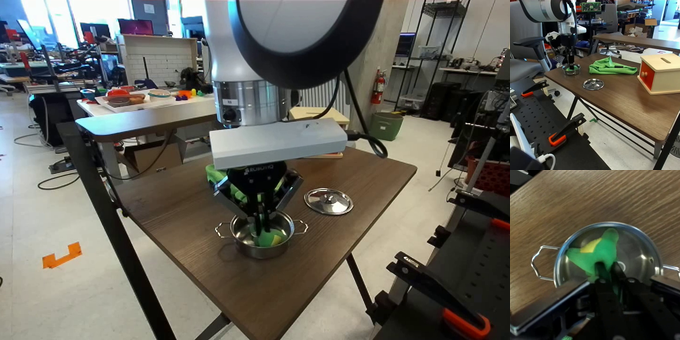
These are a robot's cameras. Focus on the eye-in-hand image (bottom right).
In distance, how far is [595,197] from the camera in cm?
17.7

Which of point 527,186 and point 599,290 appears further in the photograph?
point 527,186

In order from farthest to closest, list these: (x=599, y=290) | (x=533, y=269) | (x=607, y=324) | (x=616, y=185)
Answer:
(x=533, y=269), (x=616, y=185), (x=599, y=290), (x=607, y=324)

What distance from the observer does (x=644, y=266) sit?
18.7 centimetres

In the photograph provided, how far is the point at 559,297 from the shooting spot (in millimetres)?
102

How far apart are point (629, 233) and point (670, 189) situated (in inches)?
2.24

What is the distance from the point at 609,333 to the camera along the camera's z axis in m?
0.07

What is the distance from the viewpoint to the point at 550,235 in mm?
188

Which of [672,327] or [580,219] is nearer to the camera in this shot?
[672,327]

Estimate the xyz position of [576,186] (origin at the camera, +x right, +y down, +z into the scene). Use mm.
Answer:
(-19, -69, 174)

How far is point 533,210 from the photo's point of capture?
18.1 cm

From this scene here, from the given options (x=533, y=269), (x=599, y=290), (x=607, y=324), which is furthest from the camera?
(x=533, y=269)

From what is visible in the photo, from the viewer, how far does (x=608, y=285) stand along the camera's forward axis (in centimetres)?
12.1

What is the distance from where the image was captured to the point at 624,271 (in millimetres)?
194

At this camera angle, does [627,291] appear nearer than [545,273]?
Yes

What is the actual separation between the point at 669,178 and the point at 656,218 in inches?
1.54

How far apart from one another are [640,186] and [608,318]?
0.459 feet

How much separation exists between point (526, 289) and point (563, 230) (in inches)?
3.46

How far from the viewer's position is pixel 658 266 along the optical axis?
0.566 feet

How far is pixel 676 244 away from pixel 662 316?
0.12 meters

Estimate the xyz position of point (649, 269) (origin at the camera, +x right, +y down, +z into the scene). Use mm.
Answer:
(55, 15, 182)

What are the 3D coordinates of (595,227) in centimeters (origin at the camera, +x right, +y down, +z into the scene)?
(0.1, -2.7, 17.3)
